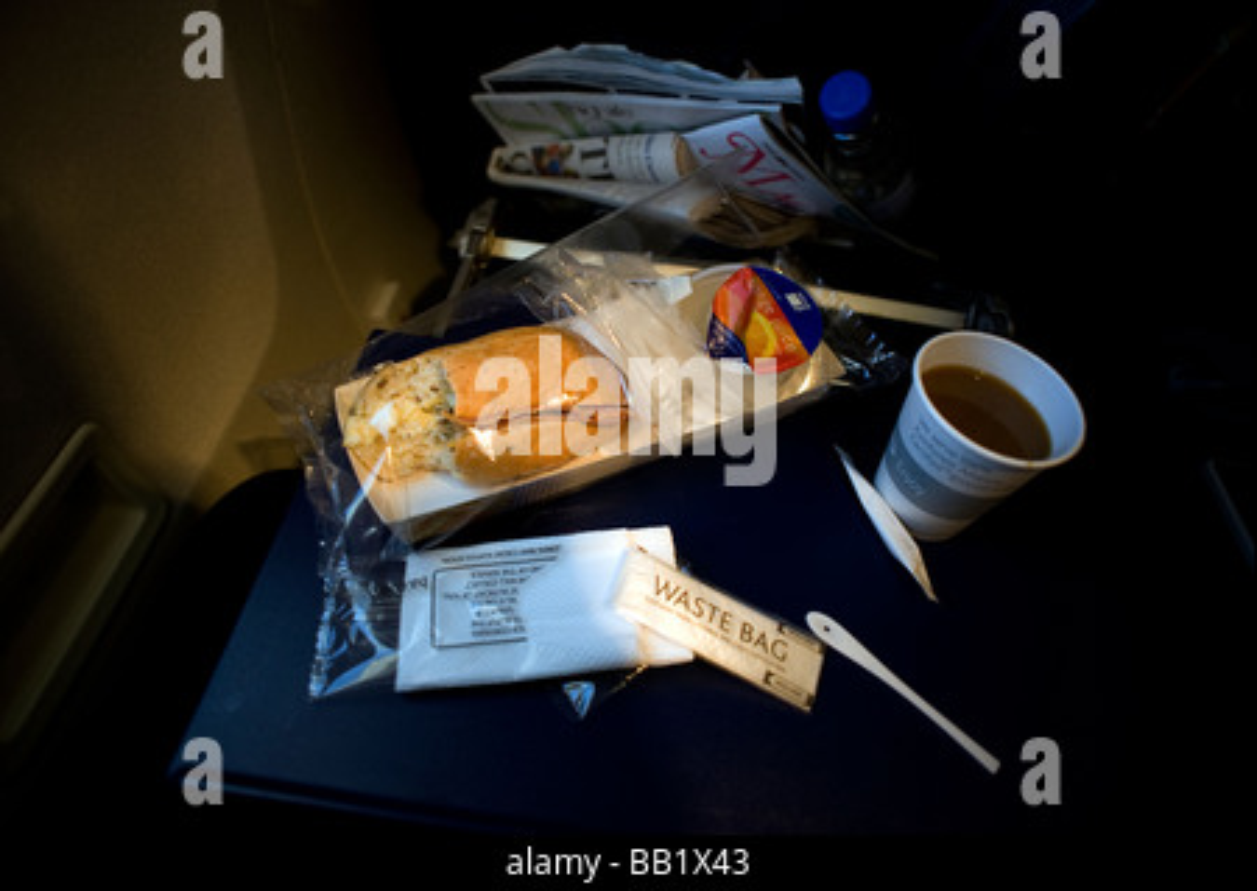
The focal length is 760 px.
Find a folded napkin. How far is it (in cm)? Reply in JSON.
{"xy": [526, 610], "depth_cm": 32.3}
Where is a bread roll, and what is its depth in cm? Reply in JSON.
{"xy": [487, 409], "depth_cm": 33.6}
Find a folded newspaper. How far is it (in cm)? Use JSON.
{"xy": [646, 129], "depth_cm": 43.7}
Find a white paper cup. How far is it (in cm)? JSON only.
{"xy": [959, 462], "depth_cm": 29.5}
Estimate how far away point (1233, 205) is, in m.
0.409
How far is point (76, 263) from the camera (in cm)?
35.7
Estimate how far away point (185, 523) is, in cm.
43.8
